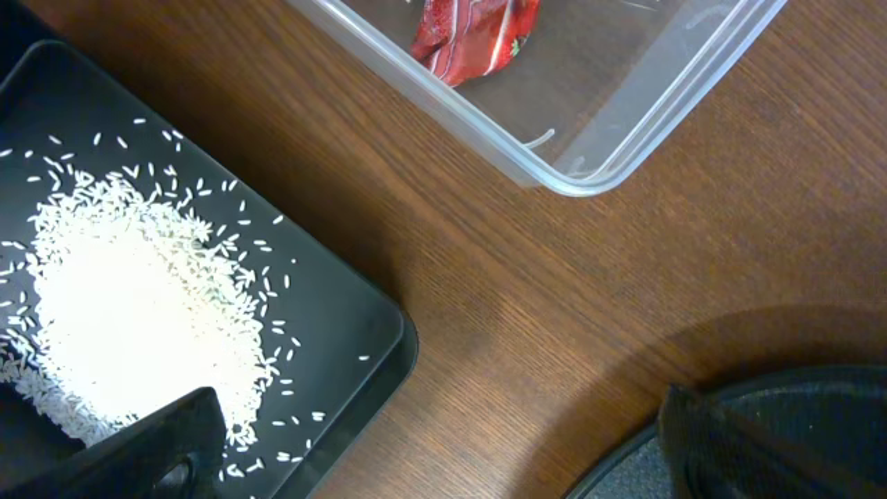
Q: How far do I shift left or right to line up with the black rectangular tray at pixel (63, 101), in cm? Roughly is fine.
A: left: 20 centimeters
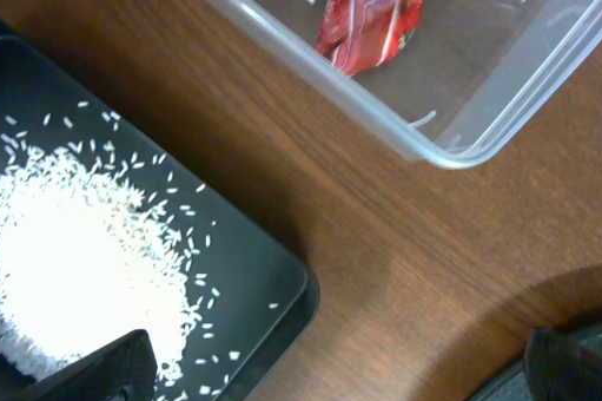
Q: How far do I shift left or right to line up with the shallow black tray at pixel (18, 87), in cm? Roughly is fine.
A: left: 20 centimeters
